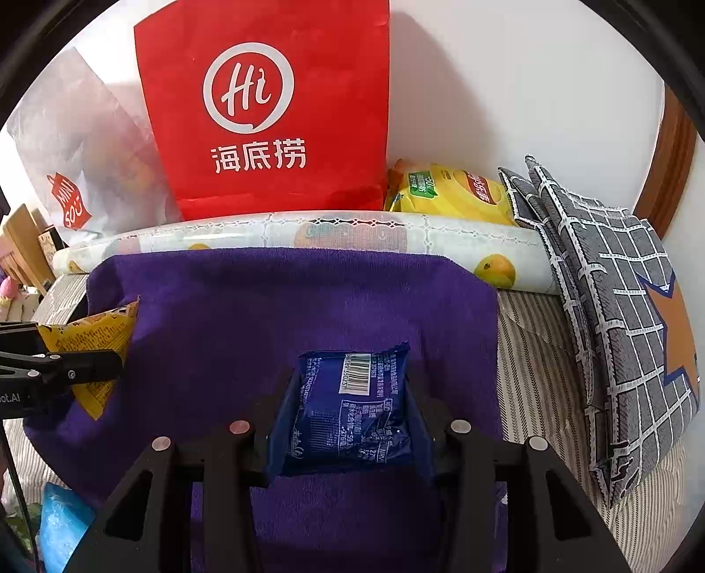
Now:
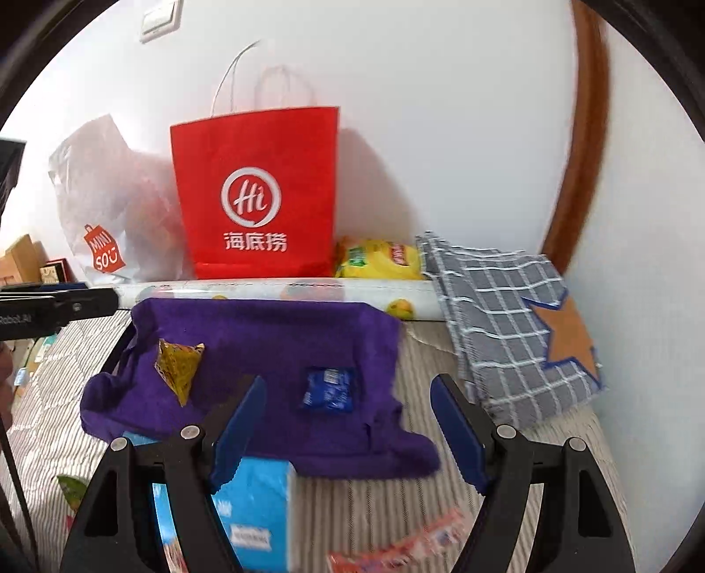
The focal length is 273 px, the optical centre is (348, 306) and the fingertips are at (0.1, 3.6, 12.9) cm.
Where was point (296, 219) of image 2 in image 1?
[321, 112]
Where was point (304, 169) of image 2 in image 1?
[330, 32]
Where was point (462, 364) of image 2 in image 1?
[589, 378]
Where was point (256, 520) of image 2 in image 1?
out of view
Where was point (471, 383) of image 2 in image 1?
[601, 414]
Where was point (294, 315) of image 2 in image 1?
[318, 274]
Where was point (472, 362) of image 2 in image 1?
[612, 381]
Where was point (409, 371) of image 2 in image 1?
[508, 379]
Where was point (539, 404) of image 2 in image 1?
[660, 442]
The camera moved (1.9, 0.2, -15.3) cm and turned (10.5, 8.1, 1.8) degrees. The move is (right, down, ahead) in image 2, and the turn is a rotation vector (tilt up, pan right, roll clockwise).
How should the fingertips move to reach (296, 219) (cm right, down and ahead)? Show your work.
Match in image 1: (321, 112)
Lens distortion: too large to triangulate
Depth by eye ≈ 34.0 cm
Right of the camera ≈ -6.7 cm
Down from the camera ≈ -11.4 cm
From the fingertips = (right, down, depth) - fingertips = (-6.7, -11.4, 34.0) - (0.1, 3.6, 12.9) = (-6.8, -15.0, 21.1) cm
Is that point where the fingertips would close? no
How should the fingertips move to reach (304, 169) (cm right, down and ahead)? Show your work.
Match in image 1: (330, 32)
Lens distortion: too large to triangulate
Depth by eye ≈ 29.7 cm
Right of the camera ≈ -5.3 cm
Down from the camera ≈ -16.5 cm
From the fingertips = (right, down, depth) - fingertips = (-5.3, -16.5, 29.7) - (0.1, 3.6, 12.9) = (-5.4, -20.1, 16.8) cm
Is that point where the fingertips would close? no
